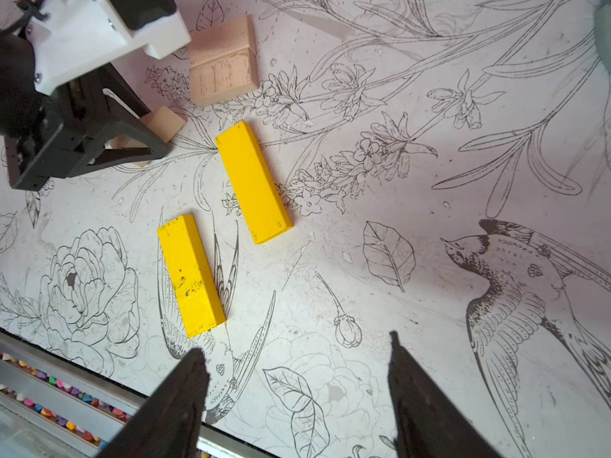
> What's the z-distance of the small beige block at [221, 48] from the camera (cm)? Just the number.
24.7
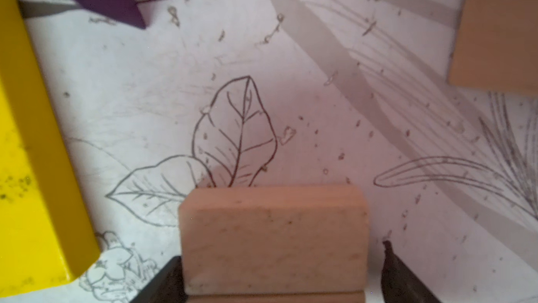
> What's the z-distance of the small beige block at [265, 239] from the camera (cm)? Just the number.
8.2
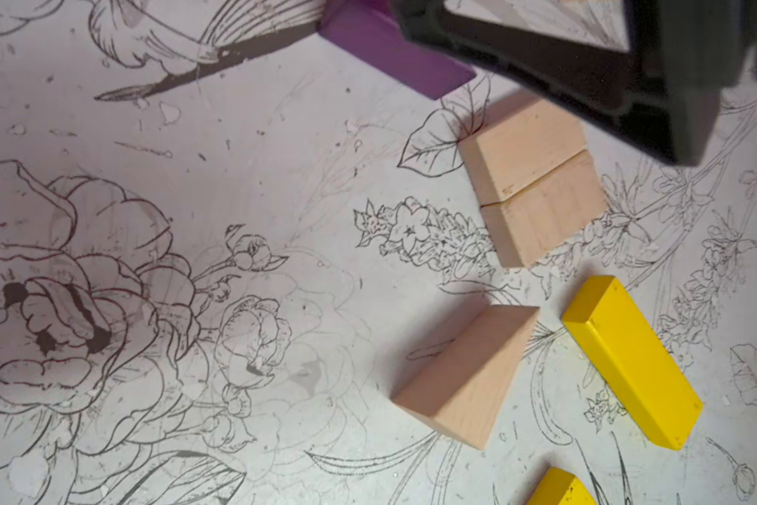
> What's the z-distance of the yellow bar at [606, 324] from the camera (cm)? Just the number.
24.1
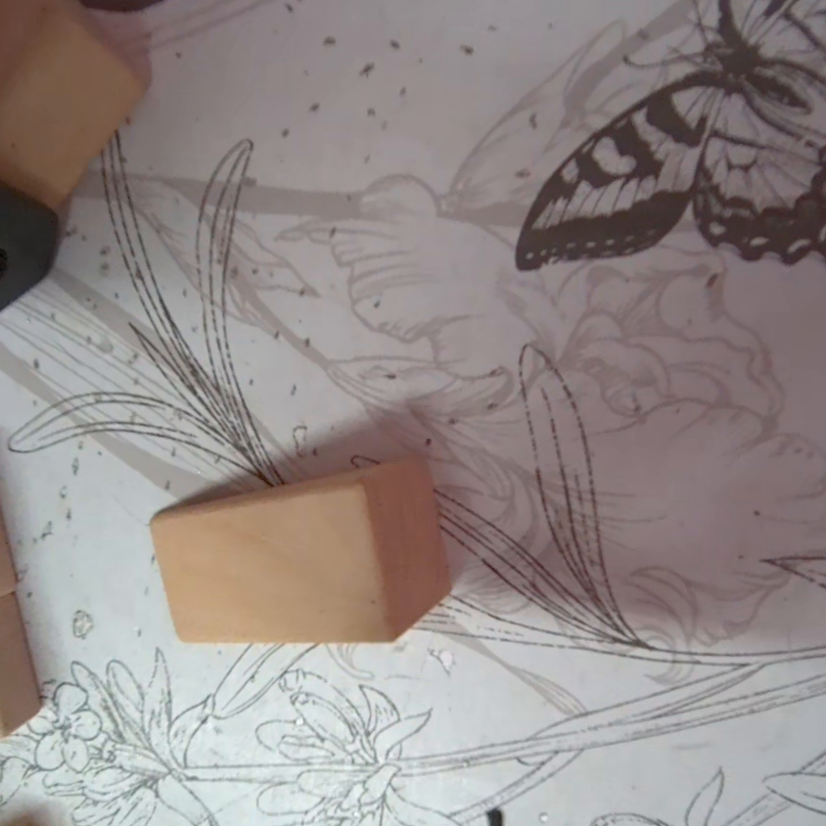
> What's the z-distance of the small beige block at [303, 563] from the camera (cm)? Just the number.
13.0
